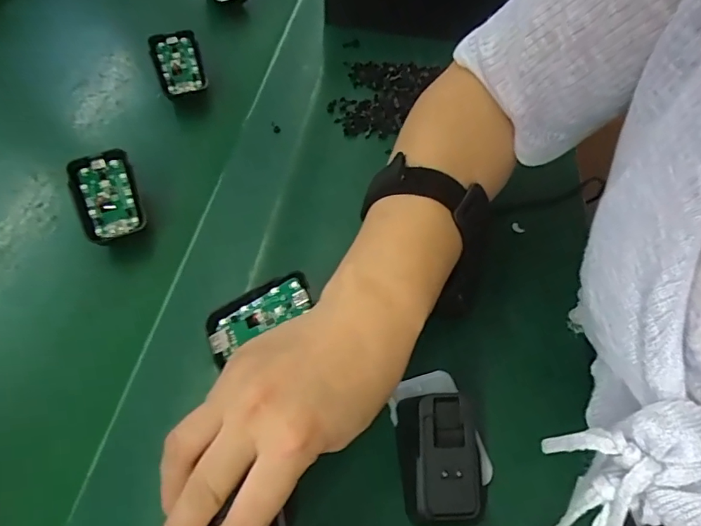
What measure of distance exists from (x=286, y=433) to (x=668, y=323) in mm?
152

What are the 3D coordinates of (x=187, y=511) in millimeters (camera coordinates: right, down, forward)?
(-71, 109, 215)

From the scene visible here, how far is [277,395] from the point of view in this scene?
0.680ft

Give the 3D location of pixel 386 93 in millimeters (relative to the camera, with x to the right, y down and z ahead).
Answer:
(34, -160, 462)

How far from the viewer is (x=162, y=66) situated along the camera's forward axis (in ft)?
1.465

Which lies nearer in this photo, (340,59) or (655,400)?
(655,400)

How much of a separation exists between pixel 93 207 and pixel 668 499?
0.368m

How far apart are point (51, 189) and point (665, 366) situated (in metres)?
0.420

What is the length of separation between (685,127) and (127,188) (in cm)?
33.8

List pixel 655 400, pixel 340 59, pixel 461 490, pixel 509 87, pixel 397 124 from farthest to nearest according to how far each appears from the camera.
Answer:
pixel 340 59
pixel 397 124
pixel 509 87
pixel 461 490
pixel 655 400

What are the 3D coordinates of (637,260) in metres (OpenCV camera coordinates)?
(0.118, -0.001, 0.202)

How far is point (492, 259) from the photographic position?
0.381 metres

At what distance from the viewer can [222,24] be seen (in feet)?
1.814

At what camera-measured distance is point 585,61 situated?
249 mm

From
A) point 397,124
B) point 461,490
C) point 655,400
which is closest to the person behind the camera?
point 655,400

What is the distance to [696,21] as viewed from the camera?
19.5 cm

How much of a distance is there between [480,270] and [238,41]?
0.401 metres

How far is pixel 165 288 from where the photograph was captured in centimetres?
37.0

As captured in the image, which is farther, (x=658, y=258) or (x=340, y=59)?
(x=340, y=59)

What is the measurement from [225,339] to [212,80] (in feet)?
0.977

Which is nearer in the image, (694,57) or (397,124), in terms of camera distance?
(694,57)

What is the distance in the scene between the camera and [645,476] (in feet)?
0.560

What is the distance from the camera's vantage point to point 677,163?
0.610 ft
